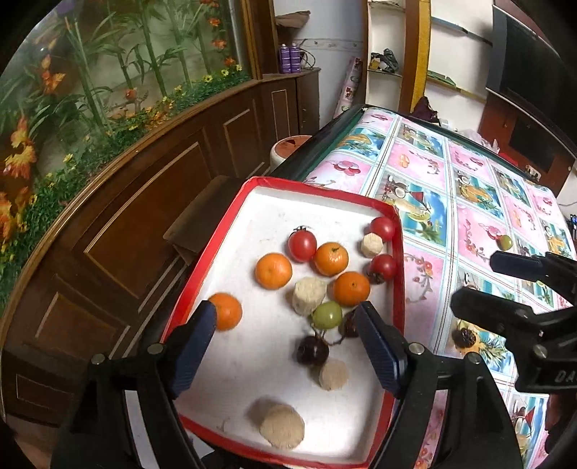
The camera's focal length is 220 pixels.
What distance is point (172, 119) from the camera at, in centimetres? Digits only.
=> 72.5
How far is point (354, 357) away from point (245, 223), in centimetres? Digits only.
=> 20.5
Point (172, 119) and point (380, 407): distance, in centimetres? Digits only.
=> 103.7
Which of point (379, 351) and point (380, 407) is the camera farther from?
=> point (380, 407)
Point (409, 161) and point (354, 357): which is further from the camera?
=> point (409, 161)
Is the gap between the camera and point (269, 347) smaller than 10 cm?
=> no
